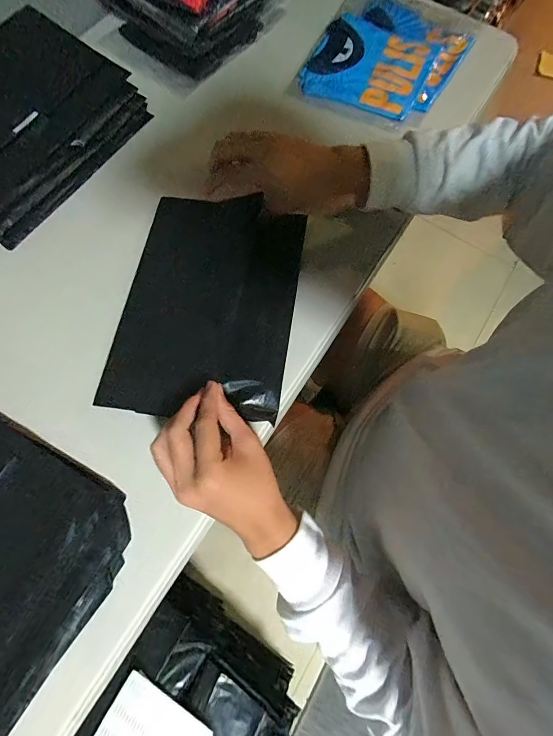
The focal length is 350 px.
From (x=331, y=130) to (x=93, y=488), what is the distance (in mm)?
557

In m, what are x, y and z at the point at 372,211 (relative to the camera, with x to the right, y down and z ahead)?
(0.120, -0.199, 0.422)

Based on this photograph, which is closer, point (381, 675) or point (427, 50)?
point (381, 675)

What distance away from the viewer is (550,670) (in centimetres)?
18.0

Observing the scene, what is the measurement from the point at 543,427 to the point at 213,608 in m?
1.004

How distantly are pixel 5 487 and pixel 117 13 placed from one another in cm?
65.3

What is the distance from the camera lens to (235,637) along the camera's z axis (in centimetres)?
93.2

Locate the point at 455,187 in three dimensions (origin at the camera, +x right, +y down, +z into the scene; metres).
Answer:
(0.201, -0.206, 0.379)

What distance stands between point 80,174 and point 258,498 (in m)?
0.468

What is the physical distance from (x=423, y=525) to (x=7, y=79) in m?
0.649

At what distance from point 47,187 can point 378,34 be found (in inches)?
21.58

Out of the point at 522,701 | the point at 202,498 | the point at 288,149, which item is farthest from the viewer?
the point at 288,149

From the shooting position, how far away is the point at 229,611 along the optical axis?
0.999 metres

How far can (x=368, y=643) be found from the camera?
0.332 m

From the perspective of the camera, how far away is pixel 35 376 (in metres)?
0.503

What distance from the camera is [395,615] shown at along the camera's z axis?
1.201 feet

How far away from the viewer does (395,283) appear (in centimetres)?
136.7

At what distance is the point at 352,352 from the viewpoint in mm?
602

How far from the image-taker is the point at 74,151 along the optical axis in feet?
1.413

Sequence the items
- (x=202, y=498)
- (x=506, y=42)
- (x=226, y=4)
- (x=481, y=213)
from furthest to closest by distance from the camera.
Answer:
(x=506, y=42) → (x=226, y=4) → (x=481, y=213) → (x=202, y=498)

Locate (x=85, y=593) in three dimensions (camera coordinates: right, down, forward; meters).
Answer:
(-0.172, 0.200, 0.334)

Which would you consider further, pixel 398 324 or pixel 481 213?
pixel 398 324
